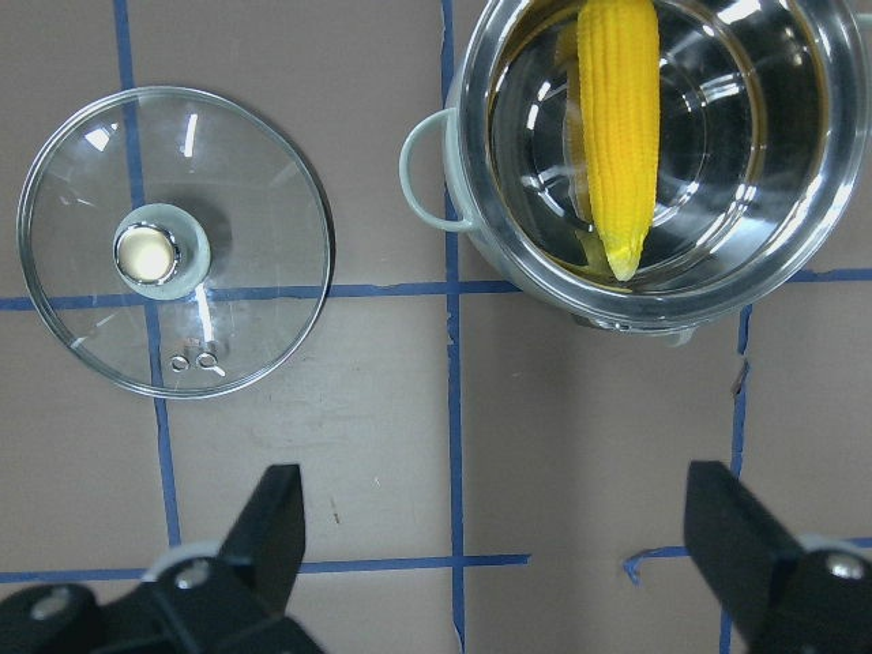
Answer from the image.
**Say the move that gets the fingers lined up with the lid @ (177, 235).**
20.5 cm to the left / 4.1 cm up.

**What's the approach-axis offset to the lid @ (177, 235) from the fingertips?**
29.4 cm.

